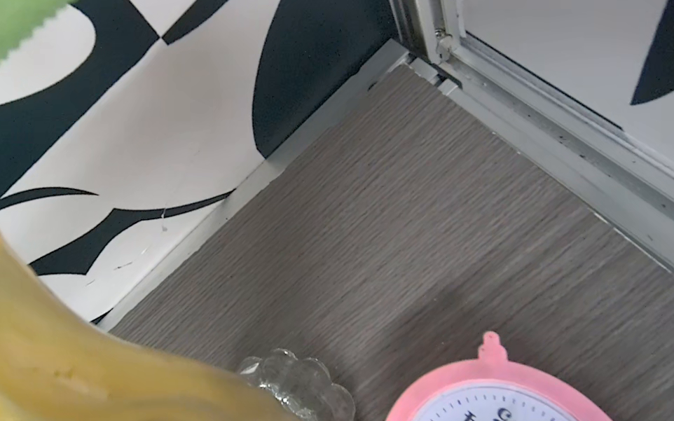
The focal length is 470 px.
I need to know if the point at (394, 182) is closer than 0.14 meters to the camera. (Y/N) N
In terms of depth, which comes first from the camera: the point at (20, 178) or the point at (434, 185)? the point at (20, 178)
Find the distance between the point at (530, 12) and the camera. 0.320 meters
how far apart the point at (614, 222) and the point at (530, 12) 0.126 meters
What is the depth value of the point at (334, 403)? 0.282 meters
how far between the point at (559, 321) and the point at (20, 178) 0.313 meters
